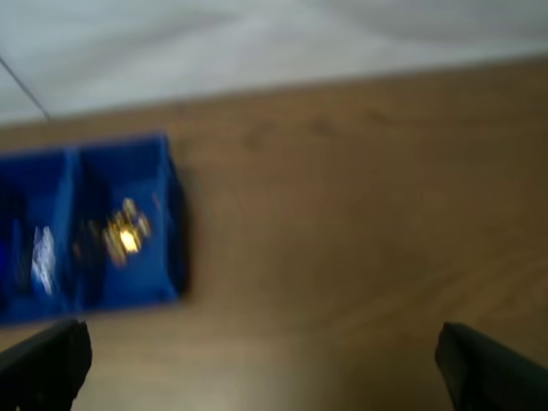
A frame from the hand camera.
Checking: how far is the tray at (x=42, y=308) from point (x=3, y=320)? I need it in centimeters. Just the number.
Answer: 4.2
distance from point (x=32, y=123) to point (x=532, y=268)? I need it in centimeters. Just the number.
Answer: 64.2
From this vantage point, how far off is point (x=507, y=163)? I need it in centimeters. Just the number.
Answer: 45.5
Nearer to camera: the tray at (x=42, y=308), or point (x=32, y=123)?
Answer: tray at (x=42, y=308)
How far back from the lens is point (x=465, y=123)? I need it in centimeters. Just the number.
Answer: 48.8
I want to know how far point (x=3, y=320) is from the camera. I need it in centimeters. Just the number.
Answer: 35.6
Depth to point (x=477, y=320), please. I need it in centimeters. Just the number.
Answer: 36.4
